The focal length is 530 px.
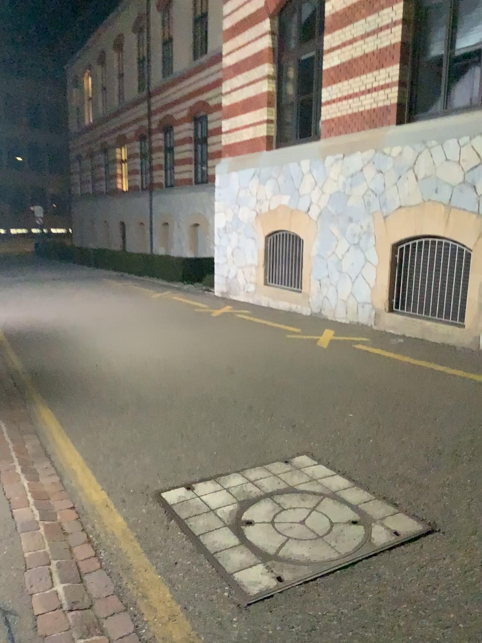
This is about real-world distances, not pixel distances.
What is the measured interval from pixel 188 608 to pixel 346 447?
1829 mm

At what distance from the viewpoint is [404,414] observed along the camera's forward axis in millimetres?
4277

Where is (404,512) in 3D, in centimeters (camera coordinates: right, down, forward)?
(87, 105, 282)

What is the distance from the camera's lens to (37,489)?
10.1ft

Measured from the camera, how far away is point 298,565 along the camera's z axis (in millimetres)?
2385

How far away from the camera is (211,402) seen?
15.3 feet

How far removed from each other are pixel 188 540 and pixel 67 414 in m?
2.17

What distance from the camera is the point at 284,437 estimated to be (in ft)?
12.8

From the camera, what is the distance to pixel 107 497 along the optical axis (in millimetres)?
3037

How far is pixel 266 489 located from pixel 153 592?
99cm

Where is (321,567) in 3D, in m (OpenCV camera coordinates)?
(0.36, 1.12, 2.37)

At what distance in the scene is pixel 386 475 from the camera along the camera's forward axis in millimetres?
3256

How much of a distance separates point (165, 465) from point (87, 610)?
137 cm

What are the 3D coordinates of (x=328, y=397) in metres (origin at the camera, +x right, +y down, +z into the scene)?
(0.79, 0.74, 4.76)

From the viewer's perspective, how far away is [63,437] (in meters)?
3.94

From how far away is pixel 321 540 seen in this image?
101 inches

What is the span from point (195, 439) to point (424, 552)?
1.83 m
